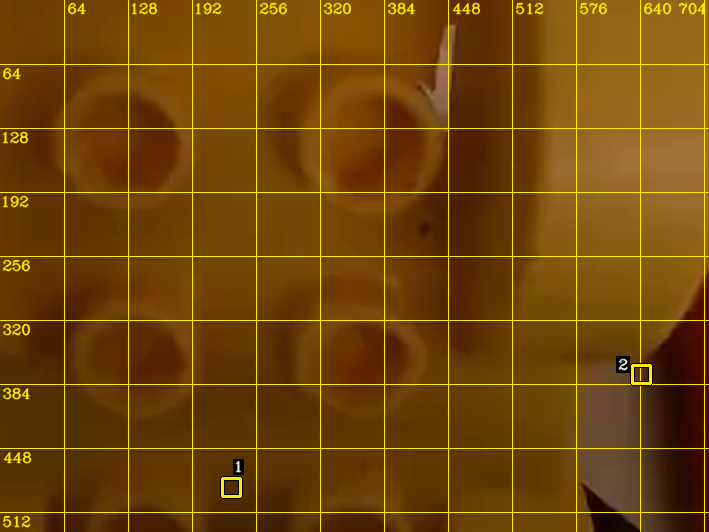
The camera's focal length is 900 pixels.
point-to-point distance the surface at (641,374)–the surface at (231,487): 4.5 cm
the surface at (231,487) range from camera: 6.7 cm
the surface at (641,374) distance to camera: 9.2 cm
